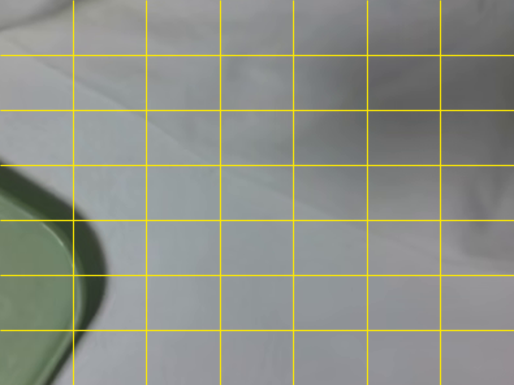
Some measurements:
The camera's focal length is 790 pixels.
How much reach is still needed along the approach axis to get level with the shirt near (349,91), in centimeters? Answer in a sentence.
The axial distance from the jaws to the shirt near (349,91) is 17.7 cm.
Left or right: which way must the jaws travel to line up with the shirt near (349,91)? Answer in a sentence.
To grasp the shirt near (349,91), the jaws have to slide right.
